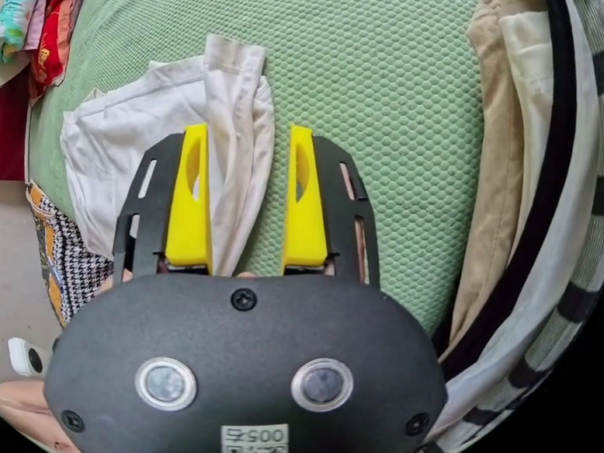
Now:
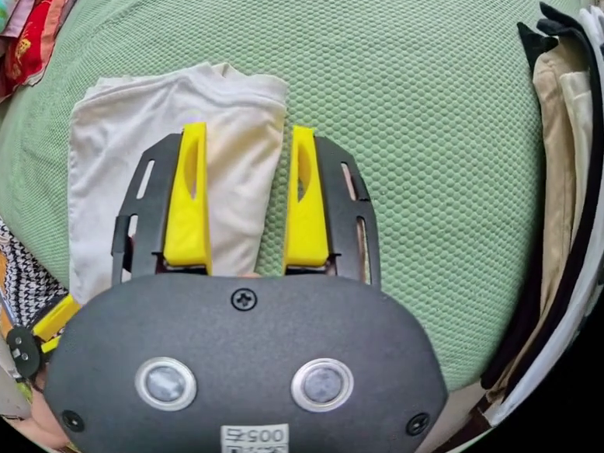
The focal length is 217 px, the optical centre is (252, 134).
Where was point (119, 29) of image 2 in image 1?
[109, 32]
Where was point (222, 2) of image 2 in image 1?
[171, 1]
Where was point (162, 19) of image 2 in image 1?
[134, 21]
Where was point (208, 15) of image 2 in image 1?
[161, 15]
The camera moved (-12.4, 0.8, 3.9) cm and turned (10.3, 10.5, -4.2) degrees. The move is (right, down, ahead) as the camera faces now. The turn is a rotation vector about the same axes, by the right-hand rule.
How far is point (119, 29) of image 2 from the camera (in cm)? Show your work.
Match in image 1: (109, 32)
Lens distortion: too large to triangulate
Depth ≈ 30.8 cm
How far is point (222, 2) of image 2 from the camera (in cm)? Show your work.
Match in image 1: (171, 1)
Lens distortion: too large to triangulate
Depth ≈ 24.8 cm
